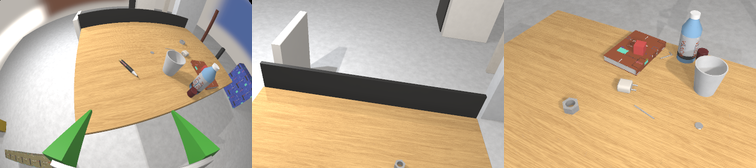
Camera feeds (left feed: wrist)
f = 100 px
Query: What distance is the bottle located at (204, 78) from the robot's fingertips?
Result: Around 33.4 cm.
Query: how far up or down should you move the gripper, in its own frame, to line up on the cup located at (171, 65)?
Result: 2.1 cm up.
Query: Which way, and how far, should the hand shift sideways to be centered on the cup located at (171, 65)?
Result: 16.5 cm to the right.
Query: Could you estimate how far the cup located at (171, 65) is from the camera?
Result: Around 32.7 cm.
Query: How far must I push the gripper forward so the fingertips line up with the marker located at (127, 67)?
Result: Around 28.8 cm.
